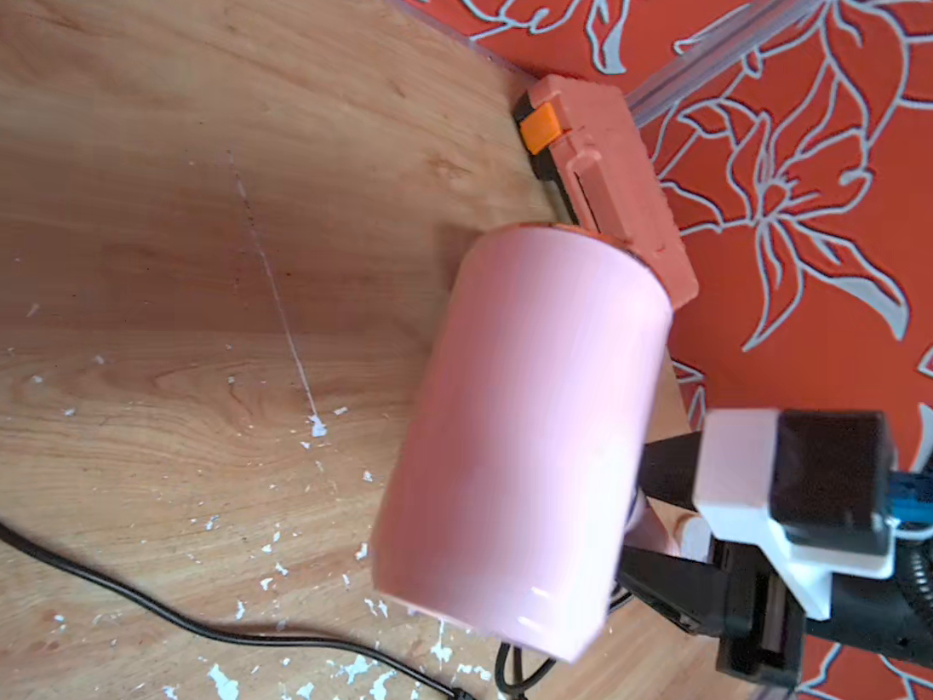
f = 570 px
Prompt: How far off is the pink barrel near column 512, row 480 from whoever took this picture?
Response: 15.7 centimetres

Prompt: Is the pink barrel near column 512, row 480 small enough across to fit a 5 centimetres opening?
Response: No

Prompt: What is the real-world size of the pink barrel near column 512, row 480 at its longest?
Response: 10.8 centimetres

